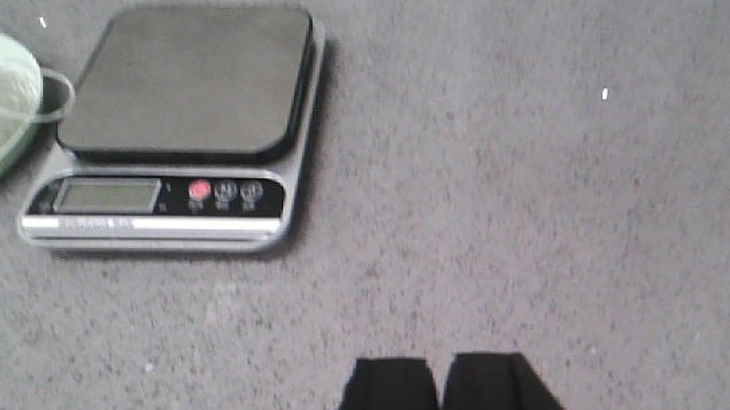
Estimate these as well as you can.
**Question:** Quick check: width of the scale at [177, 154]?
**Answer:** ~14.0 cm

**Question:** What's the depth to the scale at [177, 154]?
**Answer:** ~37.7 cm

